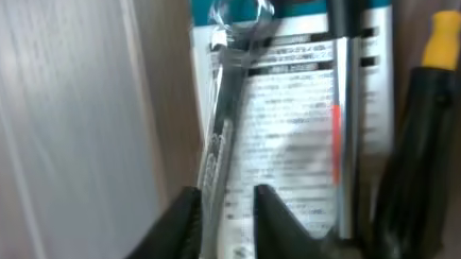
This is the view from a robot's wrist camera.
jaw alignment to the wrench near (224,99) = right: 1 millimeter, then up: 9 millimeters
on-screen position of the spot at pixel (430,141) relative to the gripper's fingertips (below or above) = above
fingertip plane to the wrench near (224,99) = 52 millimeters
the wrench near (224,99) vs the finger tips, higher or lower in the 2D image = higher
